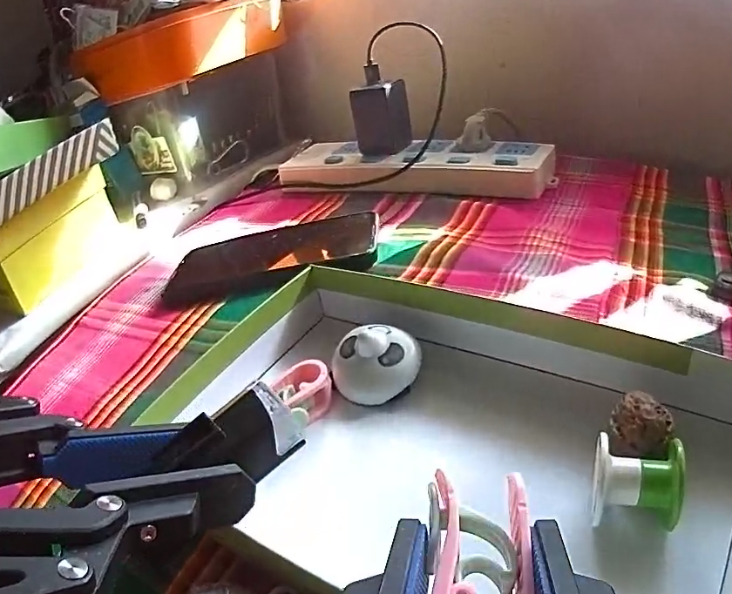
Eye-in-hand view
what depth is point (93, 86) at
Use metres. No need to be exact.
roughly 0.57m
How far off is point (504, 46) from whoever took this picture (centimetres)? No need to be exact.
roughly 50cm
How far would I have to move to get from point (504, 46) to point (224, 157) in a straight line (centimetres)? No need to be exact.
roughly 34cm
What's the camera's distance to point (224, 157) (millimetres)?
roughly 624mm
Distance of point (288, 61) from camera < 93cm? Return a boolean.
true
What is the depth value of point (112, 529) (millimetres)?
roughly 108mm
